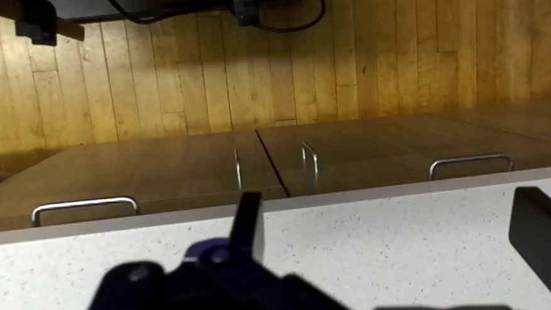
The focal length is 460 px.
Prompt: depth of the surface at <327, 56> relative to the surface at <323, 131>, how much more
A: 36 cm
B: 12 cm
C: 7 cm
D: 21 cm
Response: D

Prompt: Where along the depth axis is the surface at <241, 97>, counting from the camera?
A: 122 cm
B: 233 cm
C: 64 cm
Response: A

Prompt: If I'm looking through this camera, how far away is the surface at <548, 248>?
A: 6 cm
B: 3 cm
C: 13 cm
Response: C

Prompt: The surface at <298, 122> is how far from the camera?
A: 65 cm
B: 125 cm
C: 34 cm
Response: B

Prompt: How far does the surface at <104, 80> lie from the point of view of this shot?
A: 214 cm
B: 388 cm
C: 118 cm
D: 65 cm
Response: C

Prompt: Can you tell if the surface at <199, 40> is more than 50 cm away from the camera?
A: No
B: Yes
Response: B

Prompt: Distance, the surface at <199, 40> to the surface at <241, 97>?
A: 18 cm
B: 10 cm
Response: A

